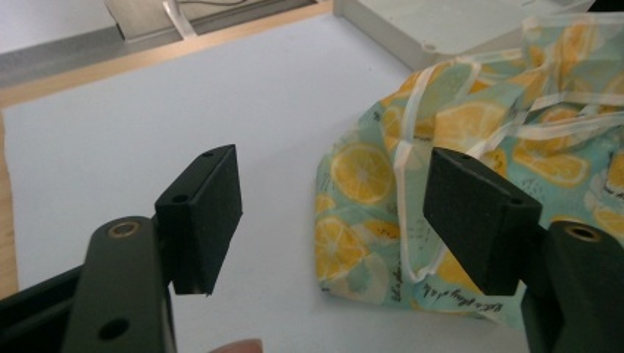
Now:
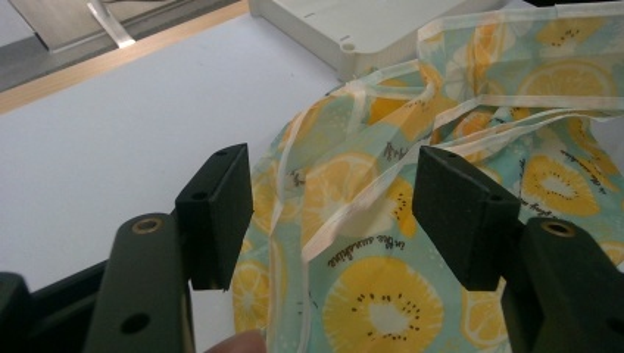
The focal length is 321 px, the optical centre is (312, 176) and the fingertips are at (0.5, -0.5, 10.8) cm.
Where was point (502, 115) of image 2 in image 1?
[589, 112]
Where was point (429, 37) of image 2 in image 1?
[532, 27]
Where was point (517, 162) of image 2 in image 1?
[605, 153]
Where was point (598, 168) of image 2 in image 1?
out of view
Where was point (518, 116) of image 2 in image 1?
[606, 112]
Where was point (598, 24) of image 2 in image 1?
out of view
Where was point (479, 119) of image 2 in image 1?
[564, 115]
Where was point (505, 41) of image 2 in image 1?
[594, 42]
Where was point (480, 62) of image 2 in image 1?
[567, 59]
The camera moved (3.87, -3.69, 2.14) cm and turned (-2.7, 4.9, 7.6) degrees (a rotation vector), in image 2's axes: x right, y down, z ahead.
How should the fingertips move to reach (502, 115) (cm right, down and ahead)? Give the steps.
In image 1: (589, 112)
Lens distortion: small
Without the rotation = (589, 112) rotated by (2.7, -4.9, -7.6) degrees = (536, 68)
Disparity in y = 68 - 115 = -47 px
Pixels from centre = 68 - 176 = -108 px
Depth = (focal length * move down - pixels from centre * move ahead) / disparity = (321 * (-3.69) - (-108) * 2.14) / (-47) = (-1184.49 - (-231.12)) / (-47) = -953.37 / (-47) = 20.3 cm
Right of the camera ≈ 12.2 cm
Down from the camera ≈ -3.9 cm
Offset = (right, down, depth) - fingertips = (12.2, -3.9, 20.3) - (0.5, -0.5, 10.8) = (11.7, -3.4, 9.5) cm
Between the fingers? no
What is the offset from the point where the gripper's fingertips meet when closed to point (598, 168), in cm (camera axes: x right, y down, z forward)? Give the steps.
In image 1: out of view, so can't triangulate
Depth ≈ 20.9 cm
Right of the camera ≈ 18.9 cm
Down from the camera ≈ -0.5 cm
Offset = (right, down, depth) - fingertips = (18.9, -0.5, 20.9) - (0.5, -0.5, 10.8) = (18.4, 0.0, 10.1) cm
Between the fingers? no
